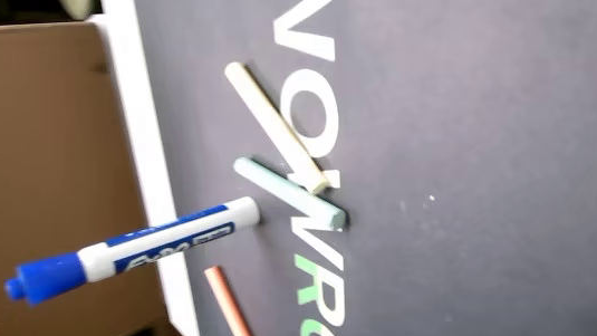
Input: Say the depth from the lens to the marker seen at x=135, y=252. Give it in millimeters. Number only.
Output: 189
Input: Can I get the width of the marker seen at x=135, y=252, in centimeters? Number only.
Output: 1.7
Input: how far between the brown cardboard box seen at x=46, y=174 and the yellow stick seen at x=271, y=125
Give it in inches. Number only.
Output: 15.1
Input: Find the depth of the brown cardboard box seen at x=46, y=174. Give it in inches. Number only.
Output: 17.3
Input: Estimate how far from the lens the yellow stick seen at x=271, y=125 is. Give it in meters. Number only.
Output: 0.185
